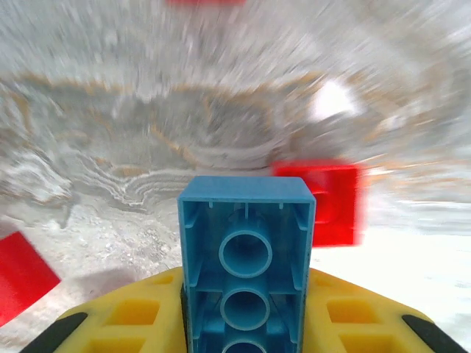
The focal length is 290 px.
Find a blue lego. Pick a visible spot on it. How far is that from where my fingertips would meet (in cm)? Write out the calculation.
Where the fingertips would meet: at (243, 285), depth ≈ 9.3 cm
Blue lego: at (246, 227), depth ≈ 6.9 cm
Forward = object depth - fingertip depth = 6.9 - 9.3 = -2.4 cm
Right of the fingertips ≈ 0.0 cm
Down from the fingertips ≈ -2.3 cm
Distance = √(forward² + right² + down²) = √((-2.4)² + 0.0² + (-2.3)²) = 3.3 cm
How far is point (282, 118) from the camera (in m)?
0.124
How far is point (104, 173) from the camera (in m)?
0.129
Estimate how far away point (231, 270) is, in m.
0.070
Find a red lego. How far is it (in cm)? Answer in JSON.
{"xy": [26, 277], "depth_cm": 12.9}
